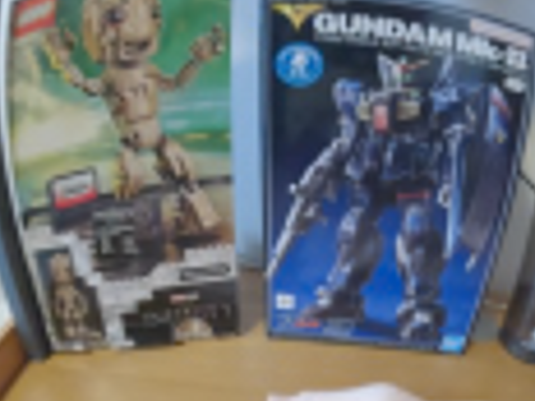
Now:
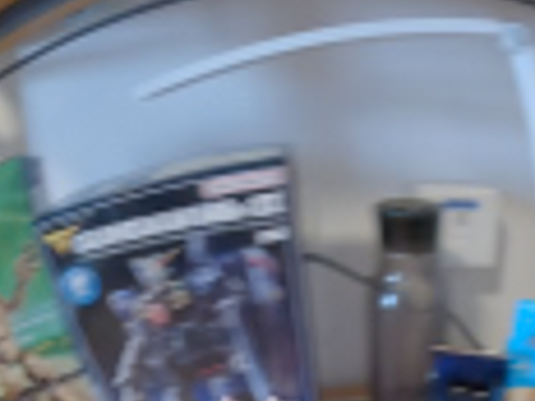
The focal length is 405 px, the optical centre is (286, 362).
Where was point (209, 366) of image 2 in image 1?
[409, 192]
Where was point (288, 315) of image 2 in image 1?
[509, 159]
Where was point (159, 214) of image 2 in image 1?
[416, 26]
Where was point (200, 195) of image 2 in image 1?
[465, 26]
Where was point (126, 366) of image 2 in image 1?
[314, 169]
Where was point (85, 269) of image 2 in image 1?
[314, 49]
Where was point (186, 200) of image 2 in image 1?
[448, 25]
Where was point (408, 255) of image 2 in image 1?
out of view
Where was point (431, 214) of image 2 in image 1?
out of view
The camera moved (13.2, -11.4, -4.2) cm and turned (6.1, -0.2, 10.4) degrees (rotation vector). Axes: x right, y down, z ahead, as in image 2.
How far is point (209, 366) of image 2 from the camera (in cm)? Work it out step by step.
In image 1: (409, 192)
Lens distortion: too large to triangulate
Depth ≈ 32.2 cm
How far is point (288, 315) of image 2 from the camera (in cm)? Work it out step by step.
In image 1: (509, 159)
Lens distortion: too large to triangulate
Depth ≈ 29.2 cm
